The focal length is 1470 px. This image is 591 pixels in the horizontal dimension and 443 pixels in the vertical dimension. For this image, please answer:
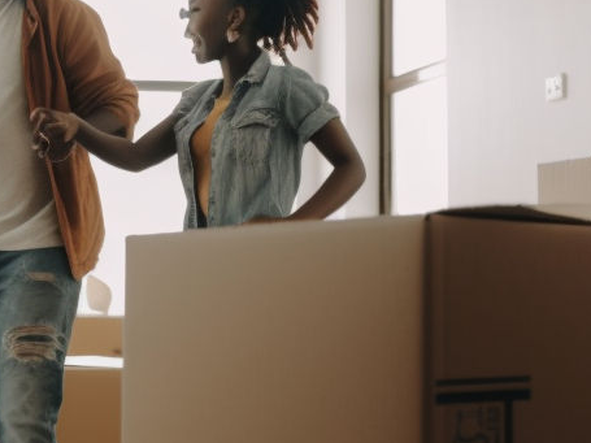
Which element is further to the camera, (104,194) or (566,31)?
(104,194)

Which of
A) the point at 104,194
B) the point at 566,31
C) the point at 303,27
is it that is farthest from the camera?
the point at 104,194

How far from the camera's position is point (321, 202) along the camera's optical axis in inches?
85.3

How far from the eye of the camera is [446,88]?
5613 mm

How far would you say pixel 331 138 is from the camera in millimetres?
2290

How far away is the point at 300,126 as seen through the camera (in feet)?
7.55

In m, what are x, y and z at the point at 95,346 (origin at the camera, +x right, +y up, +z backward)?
(-0.63, -0.39, -4.59)

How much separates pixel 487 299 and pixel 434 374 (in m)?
0.06

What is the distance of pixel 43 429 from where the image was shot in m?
2.31

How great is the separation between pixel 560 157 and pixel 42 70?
2.53 meters

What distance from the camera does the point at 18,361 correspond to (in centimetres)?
229

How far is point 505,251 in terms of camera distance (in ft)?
3.09

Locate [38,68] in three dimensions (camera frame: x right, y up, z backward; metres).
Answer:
(-0.43, 0.26, -2.45)

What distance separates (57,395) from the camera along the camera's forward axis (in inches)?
92.0

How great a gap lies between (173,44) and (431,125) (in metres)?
1.26

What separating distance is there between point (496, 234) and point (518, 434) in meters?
0.13

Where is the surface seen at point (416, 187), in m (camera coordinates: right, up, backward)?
(0.48, 0.14, -6.06)

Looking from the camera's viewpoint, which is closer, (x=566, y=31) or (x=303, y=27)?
(x=303, y=27)

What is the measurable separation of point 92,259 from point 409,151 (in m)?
3.81

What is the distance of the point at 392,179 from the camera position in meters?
6.24

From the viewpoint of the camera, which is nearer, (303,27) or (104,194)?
(303,27)

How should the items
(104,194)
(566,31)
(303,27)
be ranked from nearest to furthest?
(303,27)
(566,31)
(104,194)

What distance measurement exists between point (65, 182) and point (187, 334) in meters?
1.34
